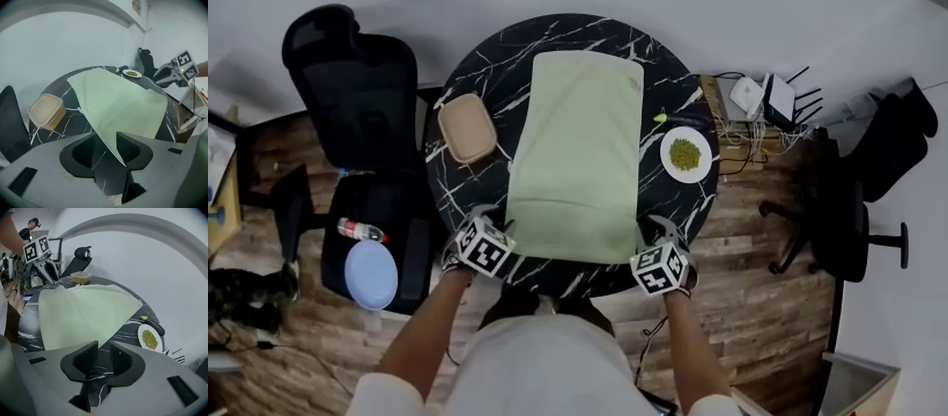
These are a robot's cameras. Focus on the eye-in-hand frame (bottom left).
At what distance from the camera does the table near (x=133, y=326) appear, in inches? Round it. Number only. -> 10
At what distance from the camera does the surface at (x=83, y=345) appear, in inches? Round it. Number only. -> 3
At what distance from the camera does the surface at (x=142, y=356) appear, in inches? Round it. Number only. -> 2
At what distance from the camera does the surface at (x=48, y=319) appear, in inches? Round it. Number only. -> 6
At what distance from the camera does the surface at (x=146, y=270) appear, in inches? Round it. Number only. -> 19
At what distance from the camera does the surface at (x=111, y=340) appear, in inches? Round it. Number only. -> 7
